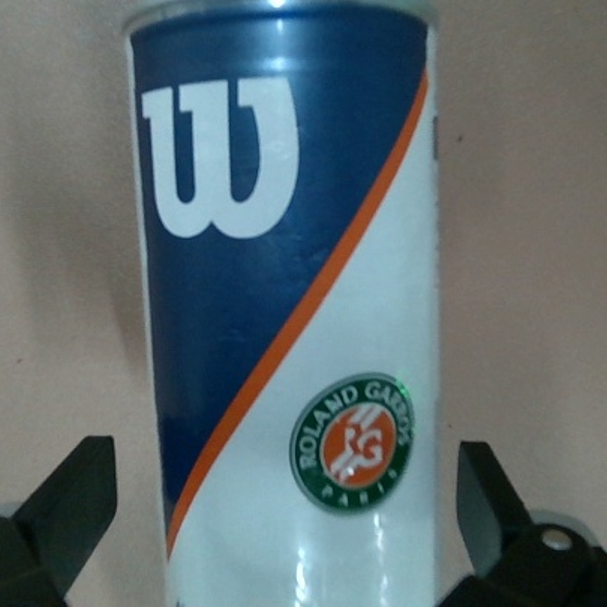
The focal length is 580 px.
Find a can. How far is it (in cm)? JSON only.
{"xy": [284, 90], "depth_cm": 10.7}
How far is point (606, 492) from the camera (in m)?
0.207
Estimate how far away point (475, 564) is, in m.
0.130
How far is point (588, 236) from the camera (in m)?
0.194
